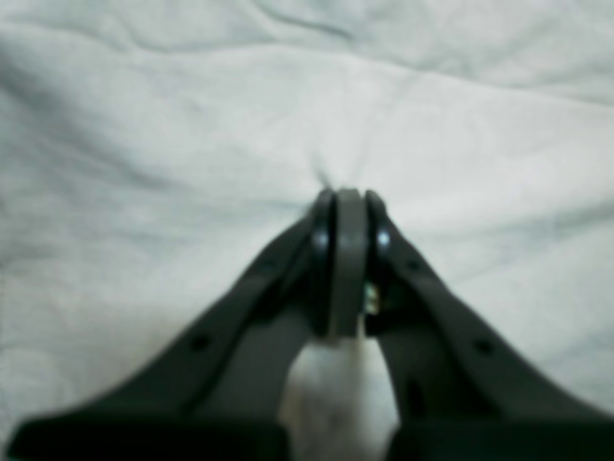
the surface at <302, 180> depth (from camera) ... 12.5 centimeters
the surface at <582, 67> z distance from camera ... 12.1 centimeters
distance camera to the surface at <431, 308> ... 7.0 centimeters
viewer distance to the surface at <392, 93> ... 12.3 centimeters
distance the surface at <392, 93> to the surface at <302, 180> ... 4.5 centimeters
